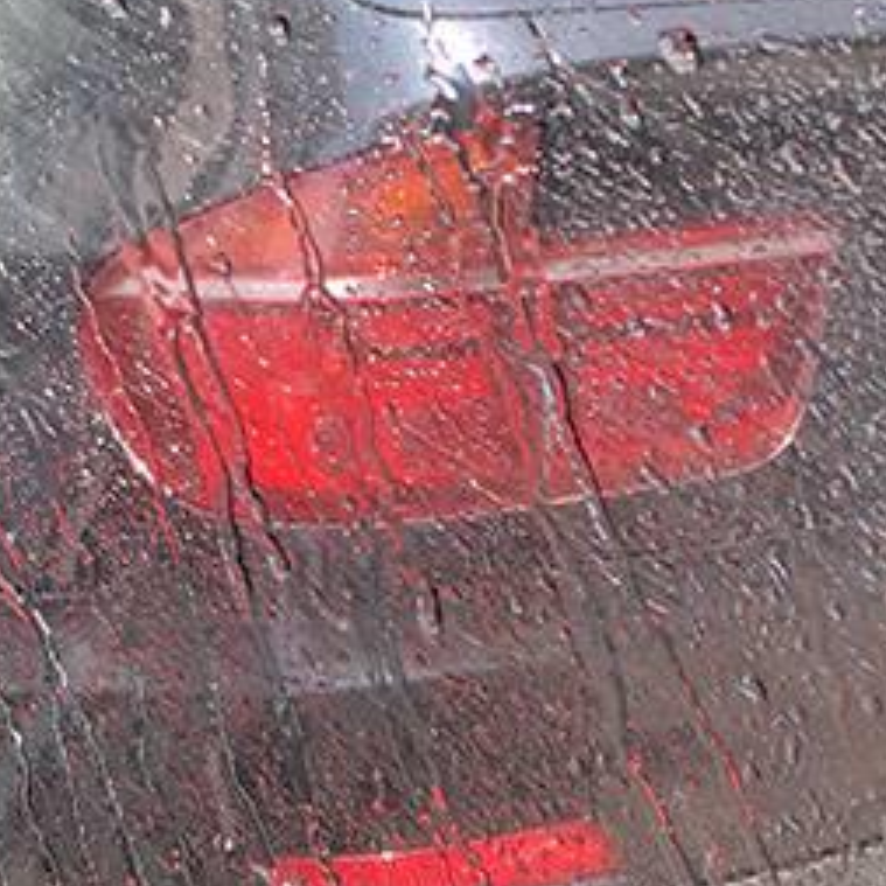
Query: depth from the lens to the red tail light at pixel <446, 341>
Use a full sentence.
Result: The camera sees the red tail light at pixel <446, 341> at a depth of 4.96 m.
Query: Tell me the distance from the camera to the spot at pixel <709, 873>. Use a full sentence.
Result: By my estimate, the spot at pixel <709, 873> is 4.92 m from the camera.
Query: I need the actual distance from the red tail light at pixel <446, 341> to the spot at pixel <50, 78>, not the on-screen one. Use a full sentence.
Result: From the red tail light at pixel <446, 341> to the spot at pixel <50, 78> it is 0.51 m.
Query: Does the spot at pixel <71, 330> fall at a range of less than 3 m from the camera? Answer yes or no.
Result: no
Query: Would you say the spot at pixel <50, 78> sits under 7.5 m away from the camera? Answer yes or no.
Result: yes
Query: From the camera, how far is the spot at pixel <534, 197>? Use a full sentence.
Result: Seen from the camera, the spot at pixel <534, 197> lies at a depth of 4.90 m.
